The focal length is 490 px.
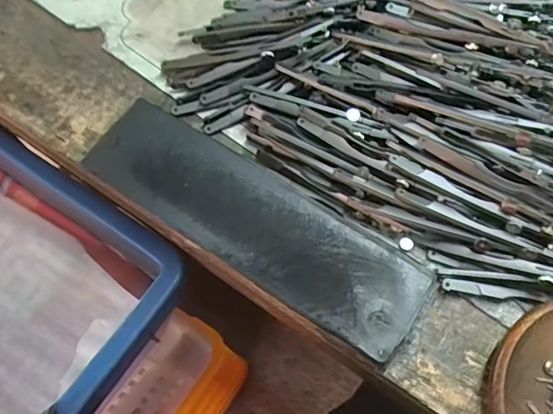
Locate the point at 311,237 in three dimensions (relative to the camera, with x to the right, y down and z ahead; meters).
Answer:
(0.020, 0.017, 0.276)

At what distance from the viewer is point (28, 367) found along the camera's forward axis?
1.213ft

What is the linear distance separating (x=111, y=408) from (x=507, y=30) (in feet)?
1.402

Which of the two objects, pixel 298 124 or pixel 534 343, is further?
pixel 298 124

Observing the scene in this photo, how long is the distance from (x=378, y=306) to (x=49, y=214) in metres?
0.297

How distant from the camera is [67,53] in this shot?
0.351m

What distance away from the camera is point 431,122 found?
0.279 m

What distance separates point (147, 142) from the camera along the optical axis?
0.992 ft

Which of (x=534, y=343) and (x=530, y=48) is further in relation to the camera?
(x=530, y=48)

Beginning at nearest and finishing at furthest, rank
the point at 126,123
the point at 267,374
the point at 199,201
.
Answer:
the point at 199,201
the point at 126,123
the point at 267,374

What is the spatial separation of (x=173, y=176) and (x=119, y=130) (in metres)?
0.056

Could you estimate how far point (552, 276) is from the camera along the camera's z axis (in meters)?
0.251

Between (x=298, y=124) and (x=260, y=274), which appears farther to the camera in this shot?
(x=298, y=124)

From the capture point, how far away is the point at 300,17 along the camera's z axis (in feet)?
1.064

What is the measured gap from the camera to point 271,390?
0.843m

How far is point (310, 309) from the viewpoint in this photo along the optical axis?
0.848 feet

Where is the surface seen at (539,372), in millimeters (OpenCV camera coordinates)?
(130, 82, 244)

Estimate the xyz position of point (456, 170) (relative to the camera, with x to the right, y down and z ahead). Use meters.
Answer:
(0.098, -0.020, 0.268)

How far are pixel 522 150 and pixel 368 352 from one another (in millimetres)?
138

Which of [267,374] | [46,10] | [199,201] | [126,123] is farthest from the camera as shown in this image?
[267,374]

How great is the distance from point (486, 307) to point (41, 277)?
32.8 cm

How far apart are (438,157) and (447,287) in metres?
0.071

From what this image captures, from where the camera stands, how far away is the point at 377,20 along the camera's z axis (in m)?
0.312
